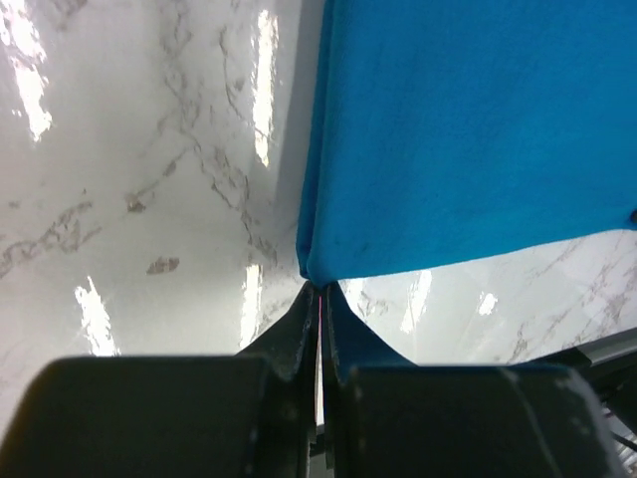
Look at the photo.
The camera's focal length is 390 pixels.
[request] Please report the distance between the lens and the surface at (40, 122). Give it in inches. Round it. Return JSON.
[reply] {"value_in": 4}
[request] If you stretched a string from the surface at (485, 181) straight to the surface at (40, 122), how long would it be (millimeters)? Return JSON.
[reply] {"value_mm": 147}
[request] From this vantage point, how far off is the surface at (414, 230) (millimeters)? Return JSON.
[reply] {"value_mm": 155}
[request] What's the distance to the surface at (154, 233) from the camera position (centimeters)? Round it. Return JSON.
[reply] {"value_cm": 13}
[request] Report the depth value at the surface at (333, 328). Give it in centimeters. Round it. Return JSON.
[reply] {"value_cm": 10}
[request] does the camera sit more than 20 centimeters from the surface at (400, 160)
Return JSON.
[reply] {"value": false}
